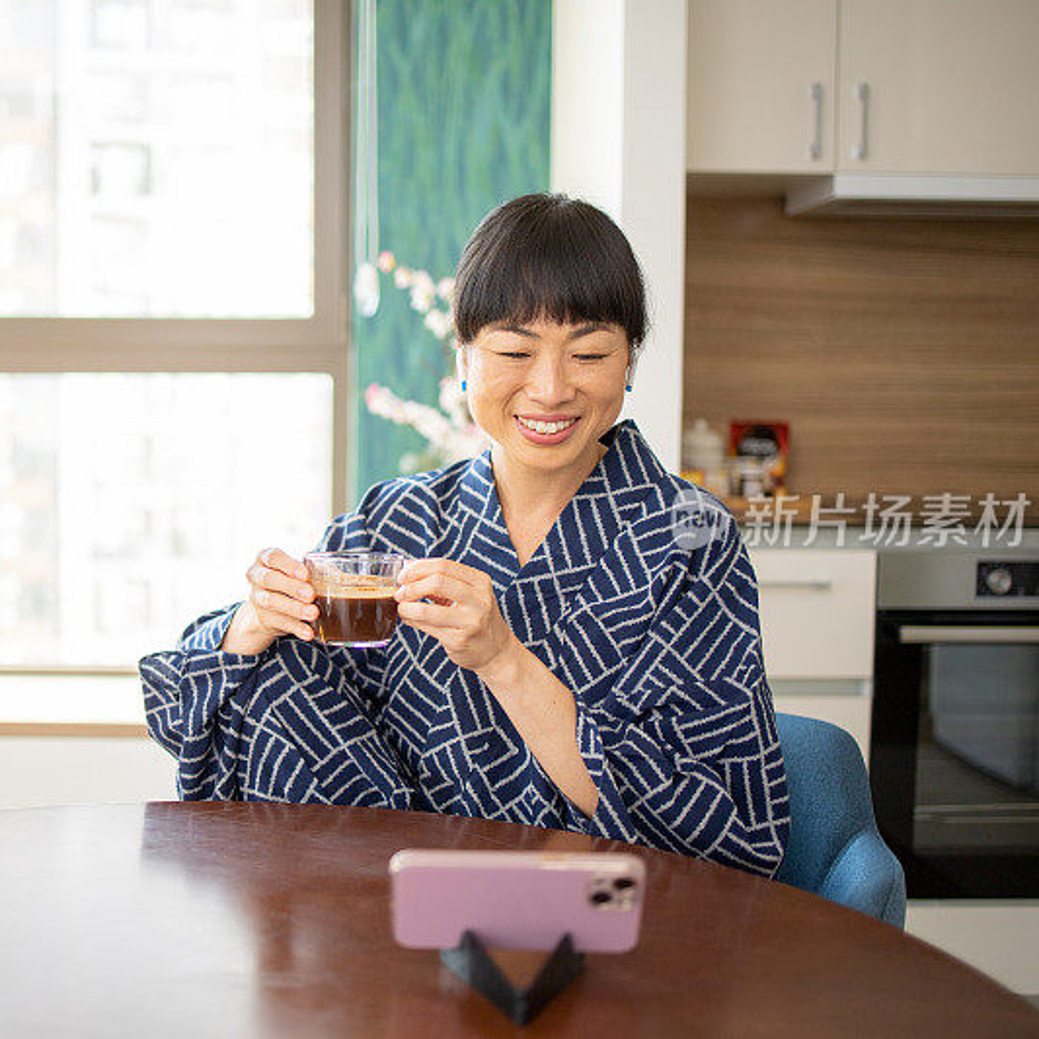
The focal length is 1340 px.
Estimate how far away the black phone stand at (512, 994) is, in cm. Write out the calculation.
Edges: (442, 961), (584, 961)
Real size across the line of sight ≈ 9.0 cm
Size in pixels = 584 - 442 = 142 px
Distance = focal length · real size / size in pixels = 1340 · 9.0 / 142 = 84.9 cm
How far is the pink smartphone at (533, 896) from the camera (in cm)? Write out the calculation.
Edges: (390, 899), (644, 904)
Real size across the line of sight ≈ 16.2 cm
Size in pixels = √((644 - 390)² + (904 - 899)²) = 254 px
Distance = focal length · real size / size in pixels = 1340 · 16.2 / 254 = 85.5 cm
